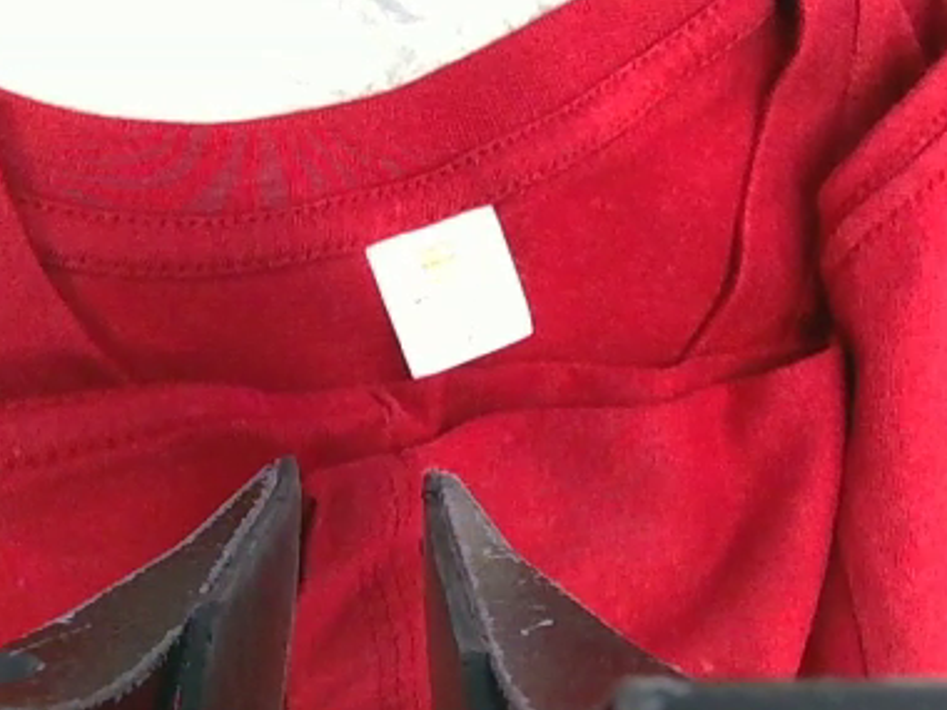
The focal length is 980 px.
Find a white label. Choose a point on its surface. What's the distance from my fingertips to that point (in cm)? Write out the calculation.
Where the fingertips would meet: at (358, 491), depth ≈ 14.9 cm
White label: at (447, 275), depth ≈ 18.4 cm
Ahead = object depth - fingertip depth = 18.4 - 14.9 = 3.5 cm
Right of the fingertips ≈ 1.5 cm
Down from the fingertips ≈ -3.6 cm
Total distance = sqrt(ahead^2 + right^2 + down^2) = sqrt(3.5^2 + 1.5^2 + (-3.6)^2) = 5.2 cm
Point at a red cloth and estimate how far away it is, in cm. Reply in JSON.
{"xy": [6, 362], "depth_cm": 15.8}
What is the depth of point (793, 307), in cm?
20.4
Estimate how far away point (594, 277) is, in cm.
19.4
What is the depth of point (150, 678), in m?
0.071
